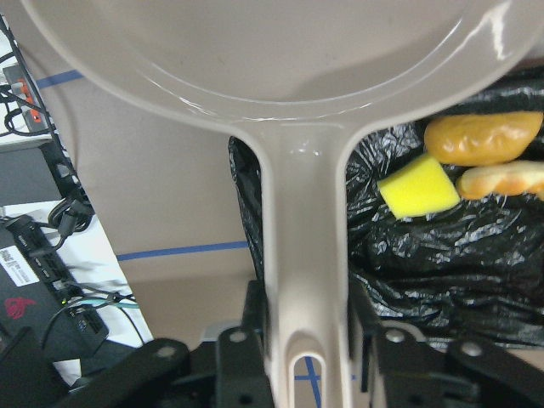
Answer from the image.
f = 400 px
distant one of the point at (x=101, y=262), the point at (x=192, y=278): The point at (x=101, y=262)
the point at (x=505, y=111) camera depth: 35 cm
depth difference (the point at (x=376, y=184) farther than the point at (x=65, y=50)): 27 cm
